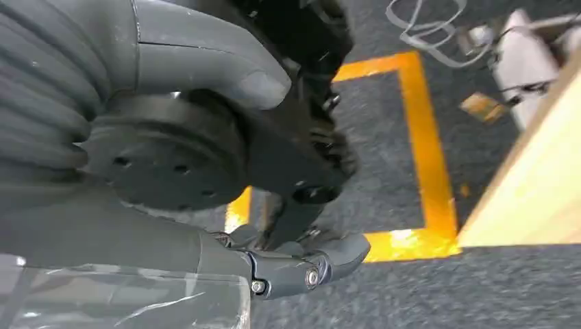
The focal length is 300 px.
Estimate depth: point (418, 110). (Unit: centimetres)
81 centimetres
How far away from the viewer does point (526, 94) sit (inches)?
26 inches
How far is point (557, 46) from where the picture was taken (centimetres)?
69 centimetres
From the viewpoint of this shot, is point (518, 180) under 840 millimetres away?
yes
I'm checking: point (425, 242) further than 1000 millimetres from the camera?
no
